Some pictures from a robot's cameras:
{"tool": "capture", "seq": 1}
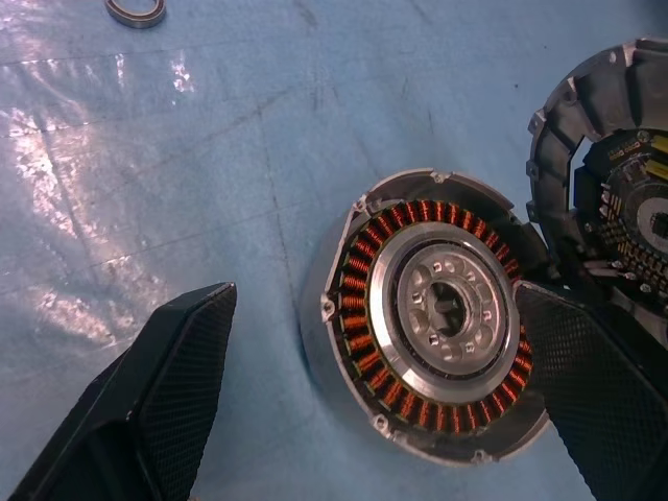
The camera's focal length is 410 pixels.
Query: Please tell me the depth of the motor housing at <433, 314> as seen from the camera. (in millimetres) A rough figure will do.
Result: 141 millimetres
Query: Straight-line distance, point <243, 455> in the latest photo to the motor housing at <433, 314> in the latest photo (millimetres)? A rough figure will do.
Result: 76 millimetres
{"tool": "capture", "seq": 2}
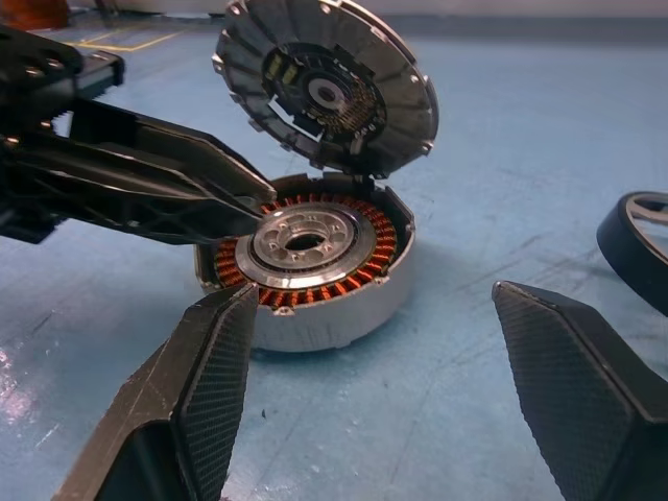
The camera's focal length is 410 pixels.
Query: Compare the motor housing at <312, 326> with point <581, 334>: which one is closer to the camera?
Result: point <581, 334>
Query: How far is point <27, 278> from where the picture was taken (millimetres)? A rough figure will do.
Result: 224 millimetres
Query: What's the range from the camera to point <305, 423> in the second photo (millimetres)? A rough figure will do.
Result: 147 millimetres
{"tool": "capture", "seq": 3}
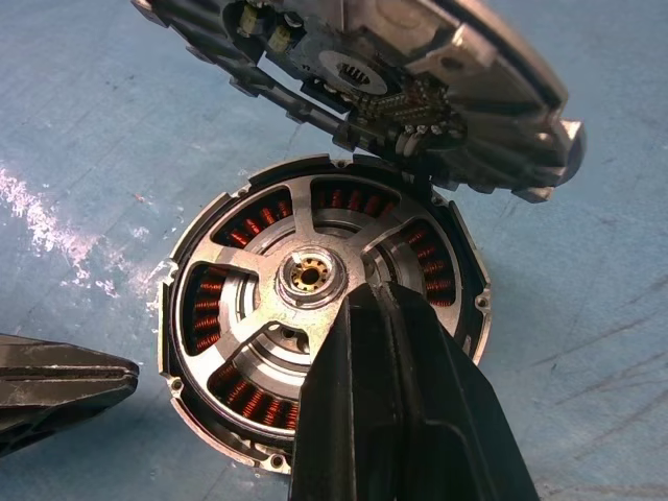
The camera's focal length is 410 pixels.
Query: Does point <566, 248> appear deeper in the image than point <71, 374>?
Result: yes
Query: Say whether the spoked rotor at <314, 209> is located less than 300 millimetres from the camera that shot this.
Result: yes
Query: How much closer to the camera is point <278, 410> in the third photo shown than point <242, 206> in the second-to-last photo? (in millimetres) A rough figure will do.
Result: 34 millimetres
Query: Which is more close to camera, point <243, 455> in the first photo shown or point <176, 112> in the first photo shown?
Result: point <243, 455> in the first photo shown
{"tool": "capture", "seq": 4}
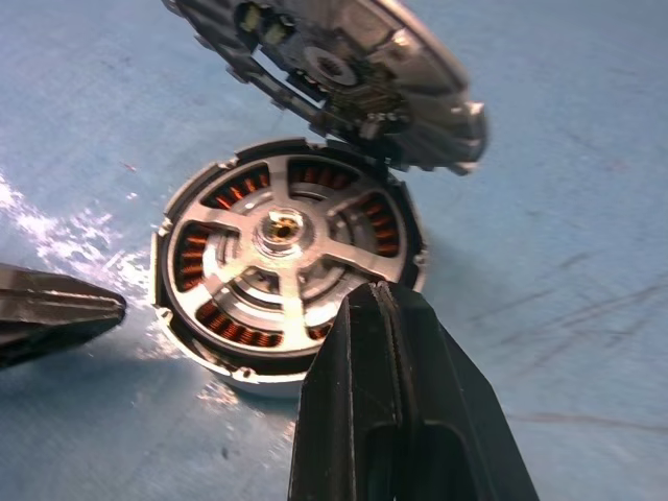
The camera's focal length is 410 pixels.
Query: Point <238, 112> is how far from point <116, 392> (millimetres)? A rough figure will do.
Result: 150 millimetres
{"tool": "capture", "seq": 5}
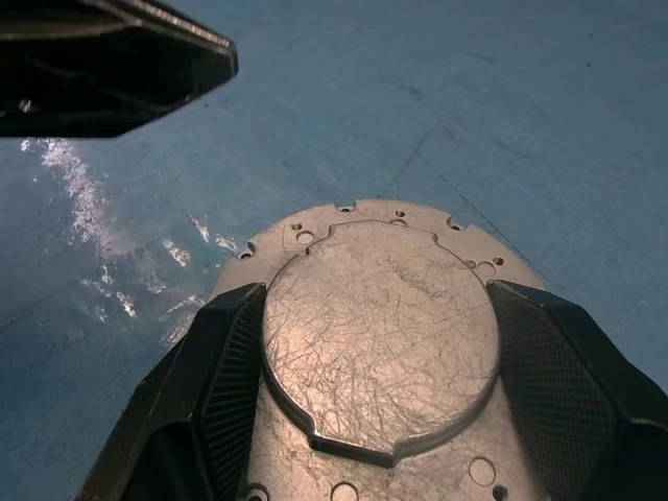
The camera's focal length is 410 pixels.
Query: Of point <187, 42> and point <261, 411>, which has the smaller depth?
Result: point <187, 42>
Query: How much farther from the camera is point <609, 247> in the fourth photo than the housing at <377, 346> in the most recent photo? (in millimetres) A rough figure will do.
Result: 79 millimetres
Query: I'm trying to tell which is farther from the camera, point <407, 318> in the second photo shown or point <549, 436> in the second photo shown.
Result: point <407, 318> in the second photo shown
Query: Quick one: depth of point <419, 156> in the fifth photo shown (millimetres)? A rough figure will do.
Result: 204 millimetres
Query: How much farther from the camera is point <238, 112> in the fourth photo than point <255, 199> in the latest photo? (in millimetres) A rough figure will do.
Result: 37 millimetres
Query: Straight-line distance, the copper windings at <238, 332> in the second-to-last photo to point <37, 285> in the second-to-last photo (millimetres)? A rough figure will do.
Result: 61 millimetres
